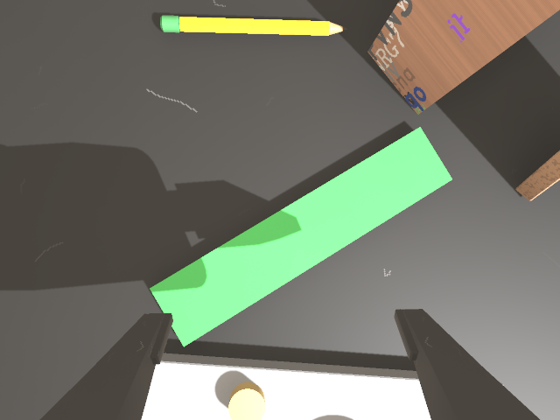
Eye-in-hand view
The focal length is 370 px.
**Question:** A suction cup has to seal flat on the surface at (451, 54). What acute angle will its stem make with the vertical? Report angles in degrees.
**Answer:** 90

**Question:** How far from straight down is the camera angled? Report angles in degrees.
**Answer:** 6

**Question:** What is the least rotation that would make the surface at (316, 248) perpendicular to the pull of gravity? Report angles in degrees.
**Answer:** 0

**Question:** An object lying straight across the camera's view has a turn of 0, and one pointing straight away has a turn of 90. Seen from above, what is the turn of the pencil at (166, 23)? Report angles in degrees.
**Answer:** 1

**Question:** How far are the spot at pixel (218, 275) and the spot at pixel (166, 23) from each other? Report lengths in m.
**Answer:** 0.116

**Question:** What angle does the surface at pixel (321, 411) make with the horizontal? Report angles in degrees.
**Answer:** 0

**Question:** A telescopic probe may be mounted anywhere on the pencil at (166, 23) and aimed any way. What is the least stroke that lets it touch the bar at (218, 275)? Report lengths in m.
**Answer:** 0.058

